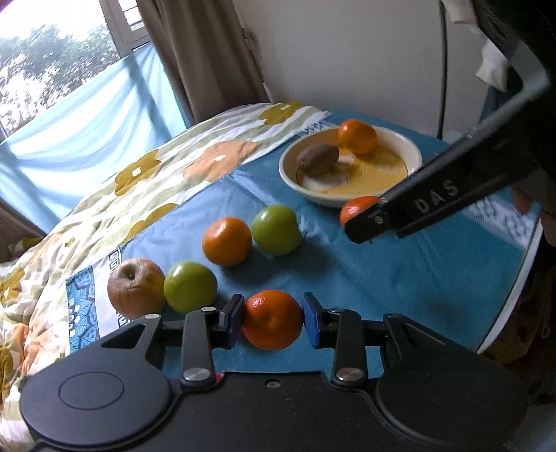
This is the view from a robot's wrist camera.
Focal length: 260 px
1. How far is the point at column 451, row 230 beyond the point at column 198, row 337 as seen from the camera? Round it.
16 cm
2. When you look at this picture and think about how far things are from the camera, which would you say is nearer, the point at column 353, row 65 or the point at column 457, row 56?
The point at column 457, row 56
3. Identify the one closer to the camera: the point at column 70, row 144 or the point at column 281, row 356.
The point at column 281, row 356
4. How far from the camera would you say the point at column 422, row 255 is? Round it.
24 cm
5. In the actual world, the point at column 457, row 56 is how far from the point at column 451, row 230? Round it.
55 cm
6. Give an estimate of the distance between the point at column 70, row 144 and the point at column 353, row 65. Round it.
157 cm
